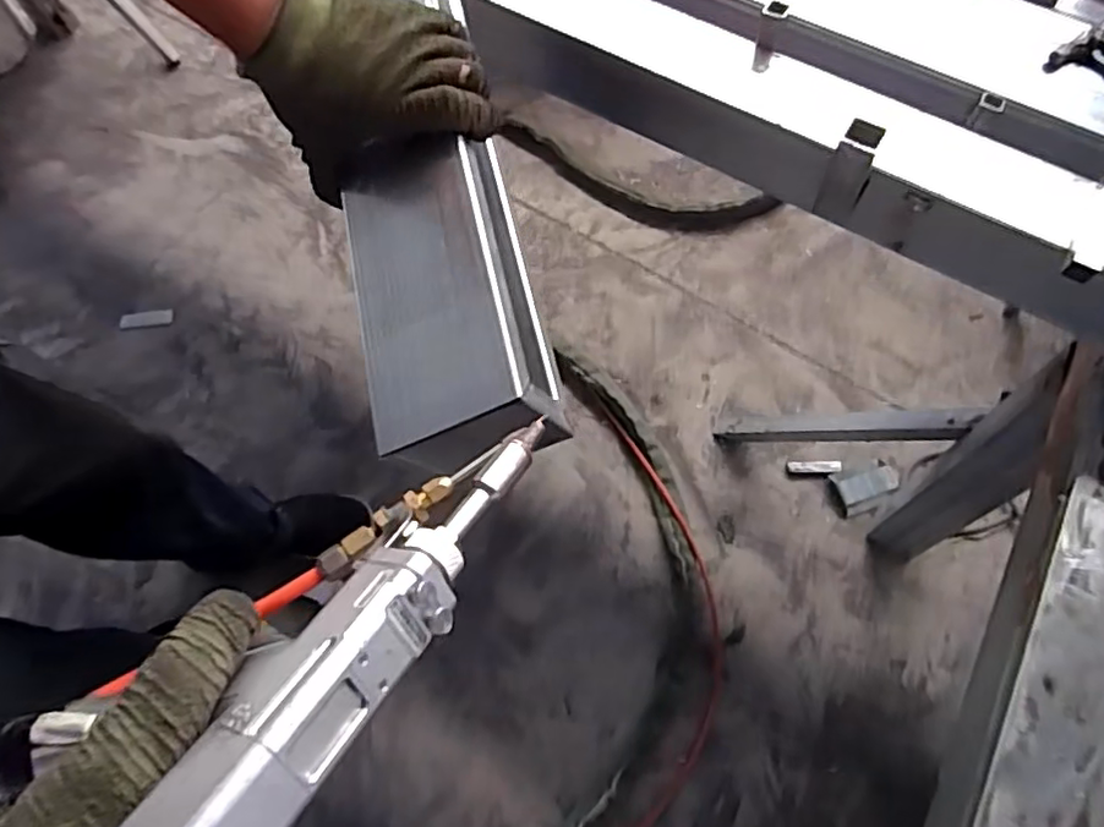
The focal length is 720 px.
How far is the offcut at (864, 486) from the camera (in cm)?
121.0
